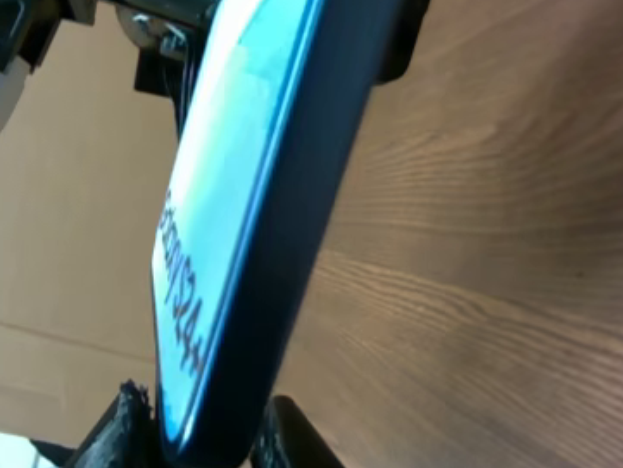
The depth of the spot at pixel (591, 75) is 36.2 centimeters.
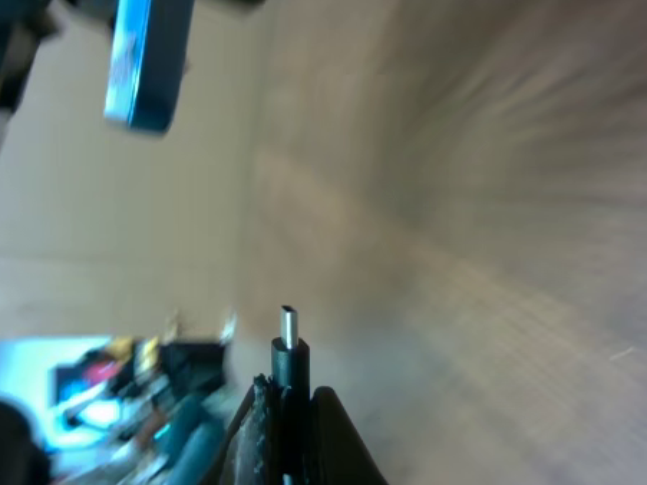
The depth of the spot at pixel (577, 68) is 23.9 centimeters.
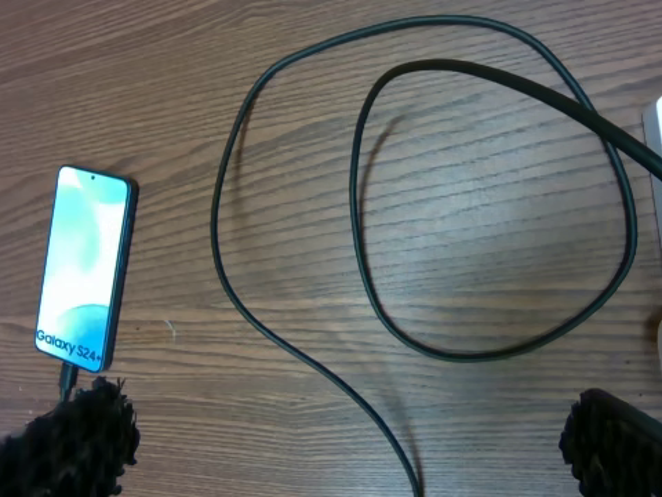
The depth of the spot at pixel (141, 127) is 35.3 centimeters.
